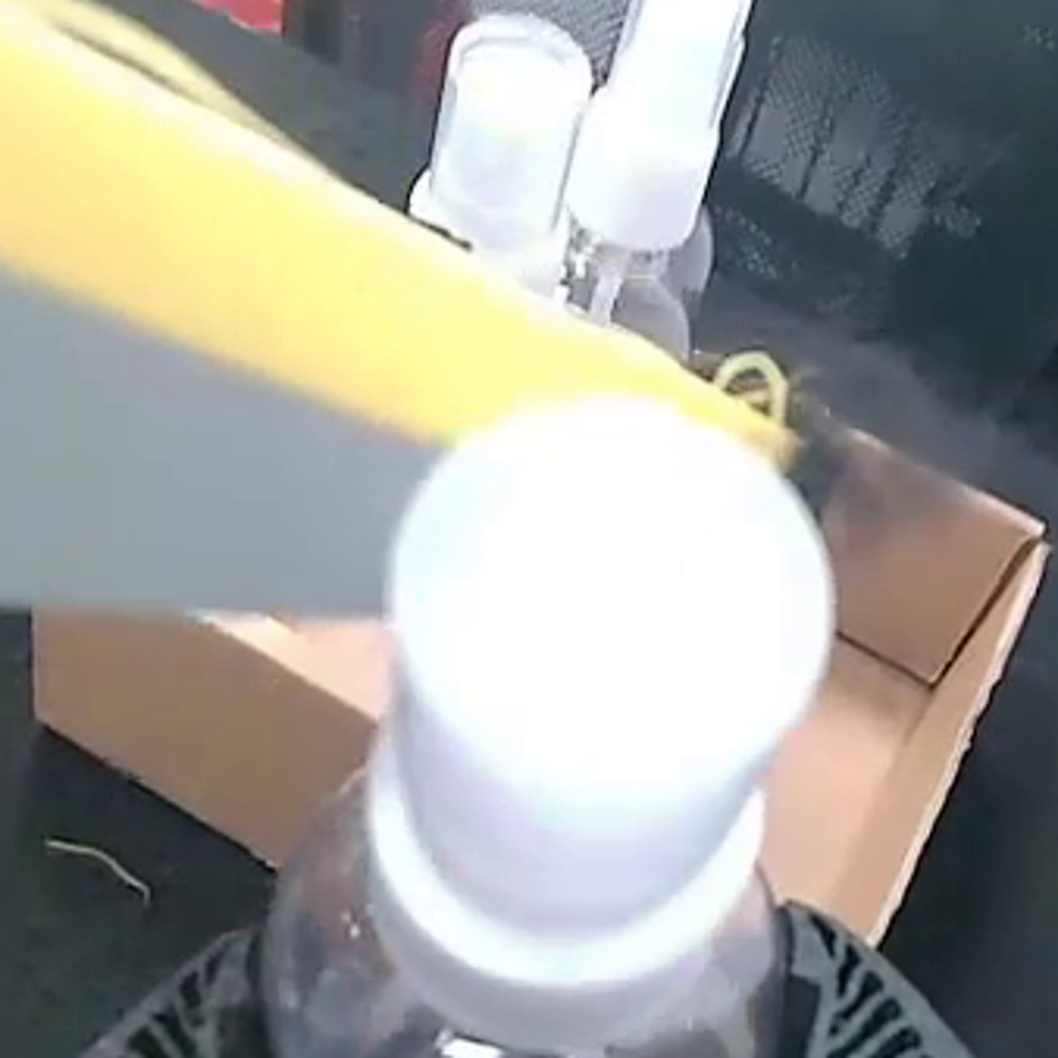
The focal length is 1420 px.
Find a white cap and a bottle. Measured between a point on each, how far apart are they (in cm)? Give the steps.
White cap: pixel (611, 571), depth ~ 7.2 cm
Bottle: pixel (521, 73), depth ~ 17.9 cm
Difference in the image plane ~ 7.4 cm
Depth difference = 17.9 - 7.2 = 10.7 cm
Total distance = sqrt(difference in the image plane**2 + depth difference**2) = sqrt(7.4**2 + 10.7**2) = 13.0 cm
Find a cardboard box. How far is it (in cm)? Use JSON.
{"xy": [236, 715], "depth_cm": 24.1}
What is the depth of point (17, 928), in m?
0.24
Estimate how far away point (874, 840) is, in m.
0.28
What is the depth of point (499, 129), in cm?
18.3
